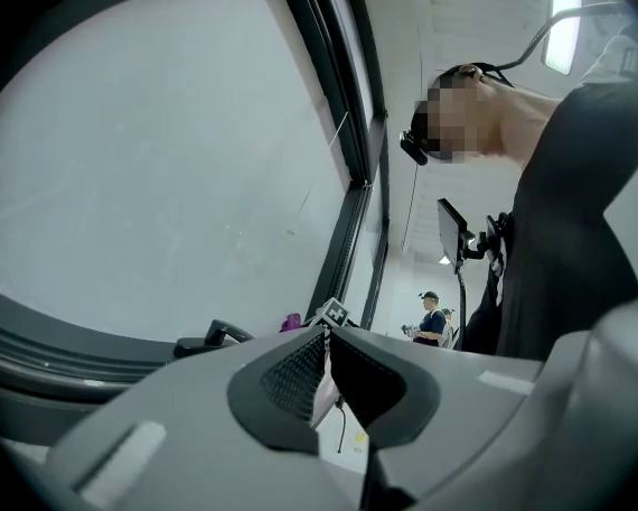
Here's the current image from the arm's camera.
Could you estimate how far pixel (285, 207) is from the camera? Its depth is about 16 inches.
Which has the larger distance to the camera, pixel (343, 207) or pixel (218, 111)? I'd go with pixel (343, 207).
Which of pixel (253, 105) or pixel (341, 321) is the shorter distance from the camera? Looks like pixel (253, 105).
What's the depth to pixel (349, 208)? It's about 29 inches away.
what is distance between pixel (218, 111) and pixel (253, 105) Best guess: 3 inches.
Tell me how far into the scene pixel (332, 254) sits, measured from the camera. Approximately 27 inches.
